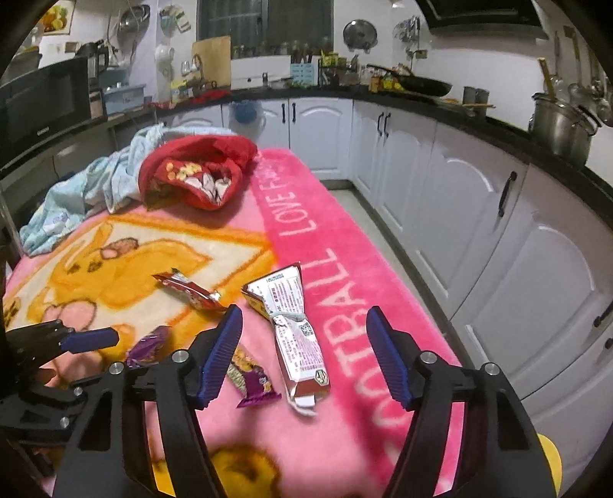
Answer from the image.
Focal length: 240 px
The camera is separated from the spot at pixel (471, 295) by 59 cm.
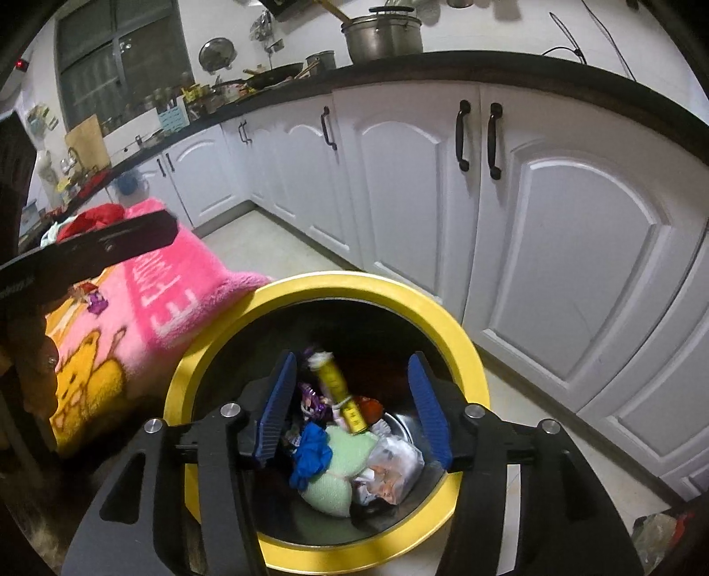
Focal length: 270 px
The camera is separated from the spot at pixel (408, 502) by 20 cm.
